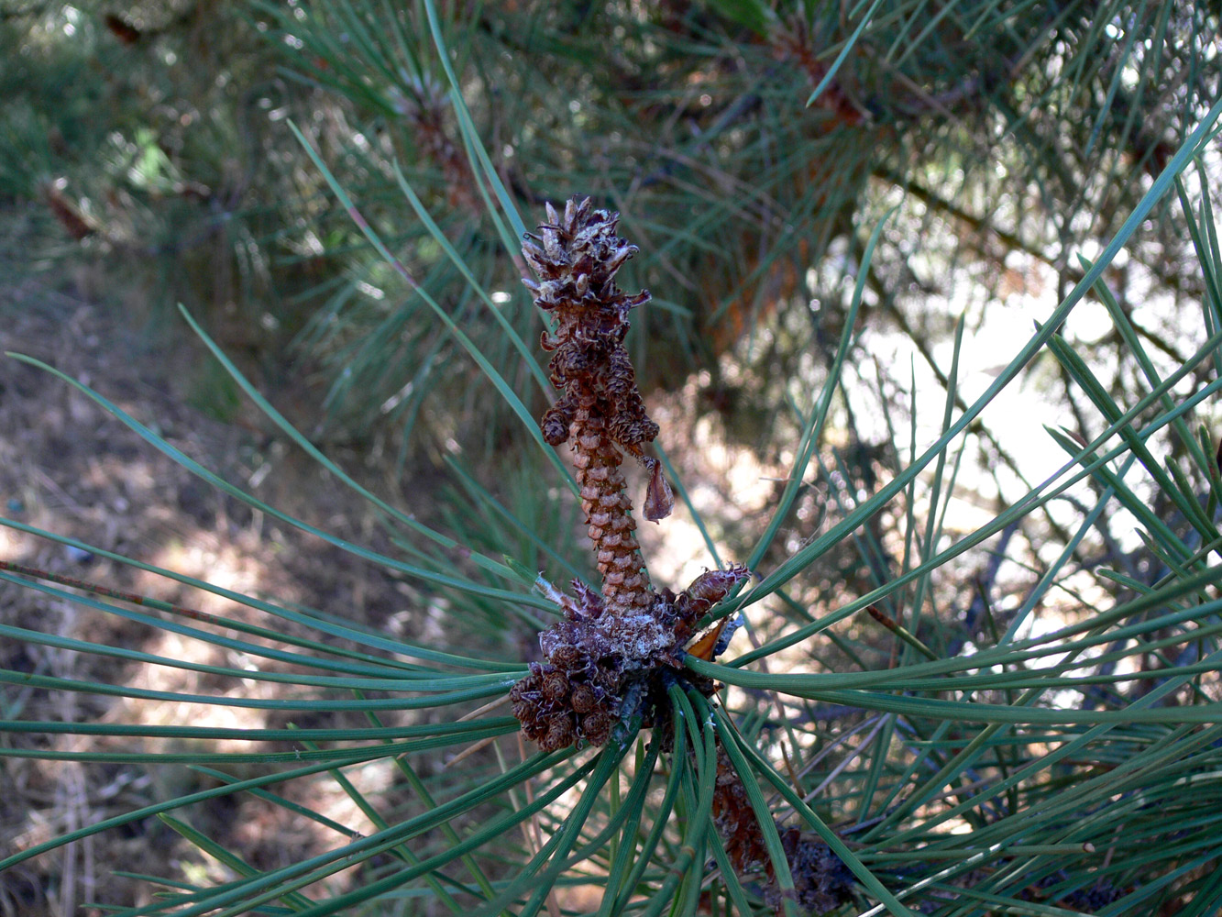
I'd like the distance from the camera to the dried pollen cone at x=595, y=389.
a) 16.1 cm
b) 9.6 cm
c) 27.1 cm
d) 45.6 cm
a
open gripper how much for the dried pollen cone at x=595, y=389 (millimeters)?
15 mm
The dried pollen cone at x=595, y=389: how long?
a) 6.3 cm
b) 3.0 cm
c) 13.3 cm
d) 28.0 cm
a
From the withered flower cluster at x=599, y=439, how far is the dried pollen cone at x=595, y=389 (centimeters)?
0.8 cm
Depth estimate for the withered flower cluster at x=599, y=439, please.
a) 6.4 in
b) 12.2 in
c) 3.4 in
a
